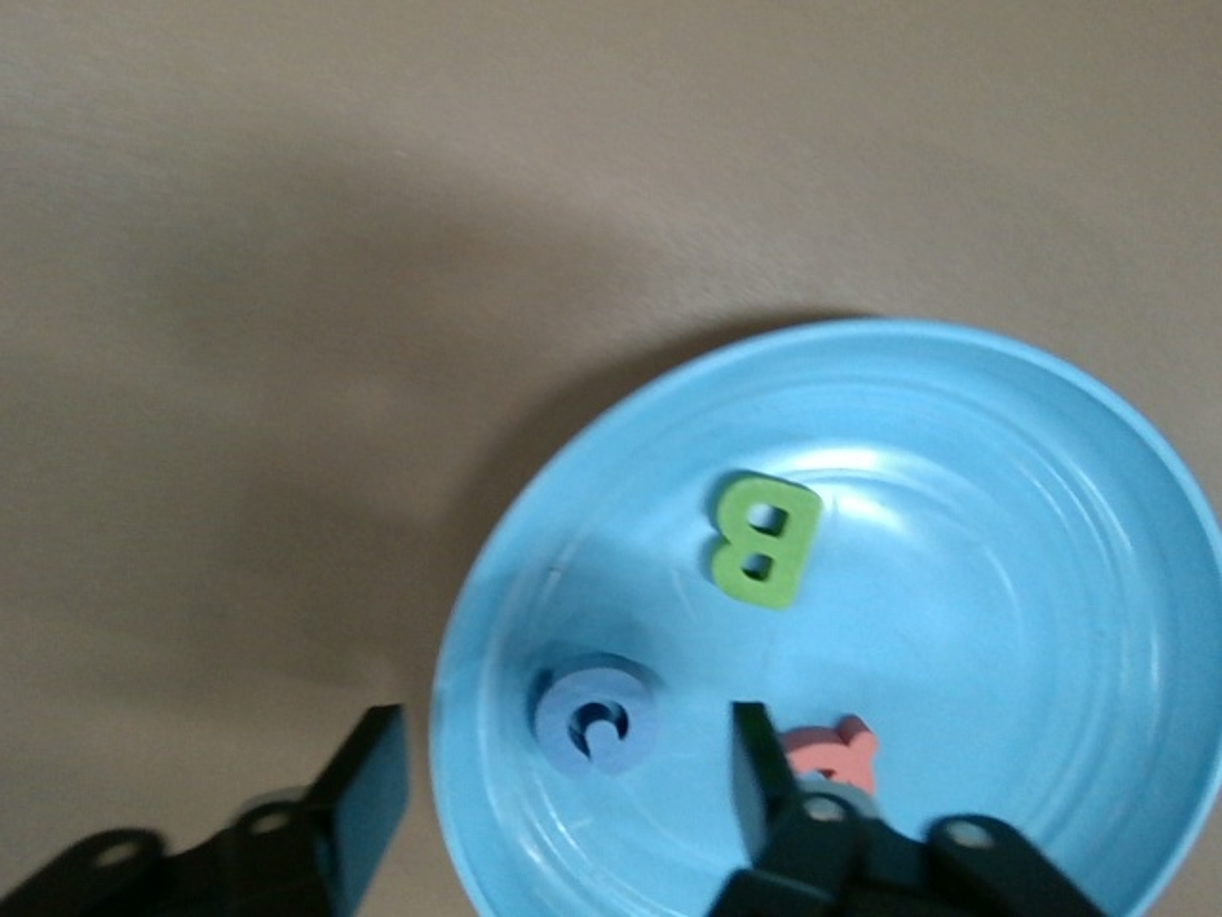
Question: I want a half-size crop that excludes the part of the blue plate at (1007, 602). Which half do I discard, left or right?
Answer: Right.

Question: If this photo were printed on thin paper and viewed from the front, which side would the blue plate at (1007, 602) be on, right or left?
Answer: Right.

